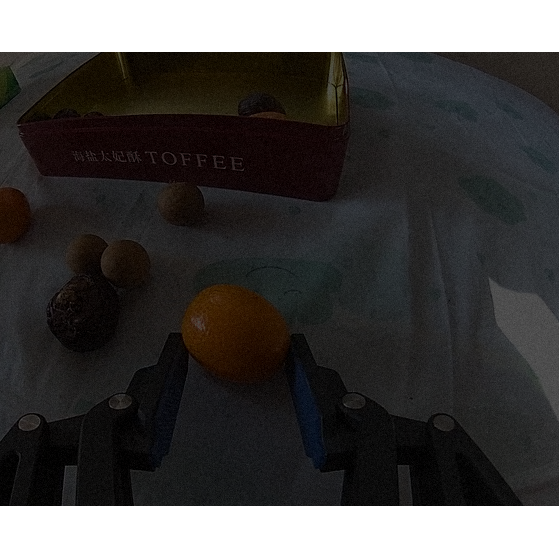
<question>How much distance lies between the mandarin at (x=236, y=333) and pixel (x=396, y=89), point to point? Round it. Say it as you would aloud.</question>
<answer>thirty-one centimetres</answer>
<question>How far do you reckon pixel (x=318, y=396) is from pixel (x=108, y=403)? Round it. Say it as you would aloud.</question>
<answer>six centimetres</answer>
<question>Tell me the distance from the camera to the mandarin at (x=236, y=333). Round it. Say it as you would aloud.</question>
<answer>ten centimetres</answer>
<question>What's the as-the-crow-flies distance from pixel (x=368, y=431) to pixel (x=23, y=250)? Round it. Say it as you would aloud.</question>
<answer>twenty-one centimetres</answer>
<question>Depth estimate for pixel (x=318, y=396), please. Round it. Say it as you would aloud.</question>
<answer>nine centimetres</answer>
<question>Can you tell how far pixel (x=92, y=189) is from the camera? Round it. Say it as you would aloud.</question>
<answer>eighteen centimetres</answer>
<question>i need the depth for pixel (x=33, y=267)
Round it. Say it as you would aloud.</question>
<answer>fourteen centimetres</answer>
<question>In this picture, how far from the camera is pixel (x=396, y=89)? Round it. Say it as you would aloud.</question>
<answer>twenty-seven centimetres</answer>
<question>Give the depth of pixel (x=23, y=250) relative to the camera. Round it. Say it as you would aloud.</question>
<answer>fifteen centimetres</answer>
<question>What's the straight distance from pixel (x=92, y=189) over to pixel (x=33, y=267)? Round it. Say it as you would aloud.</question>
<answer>seven centimetres</answer>
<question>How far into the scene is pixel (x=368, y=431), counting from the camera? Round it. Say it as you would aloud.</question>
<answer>seven centimetres</answer>
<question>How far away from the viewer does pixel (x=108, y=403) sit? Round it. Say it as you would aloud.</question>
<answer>seven centimetres</answer>
